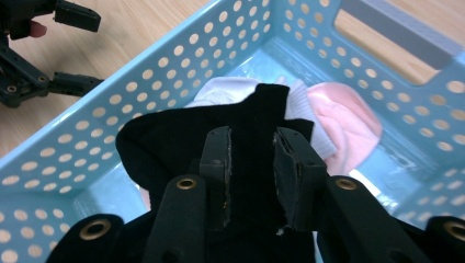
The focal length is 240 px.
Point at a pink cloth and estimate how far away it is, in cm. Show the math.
Pixel: (351, 124)
Opposite edges: (336, 82), (358, 163)
Size in the image = sqrt((358 - 336)^2 + (163 - 82)^2) = 84 px
Real size: about 7.1 cm
Distance = focal length * real size / size in the image = 240 * 7.1 / 84 = 20.3 cm
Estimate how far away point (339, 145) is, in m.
0.188
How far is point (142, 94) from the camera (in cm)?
19.0
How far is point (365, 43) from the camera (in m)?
0.241
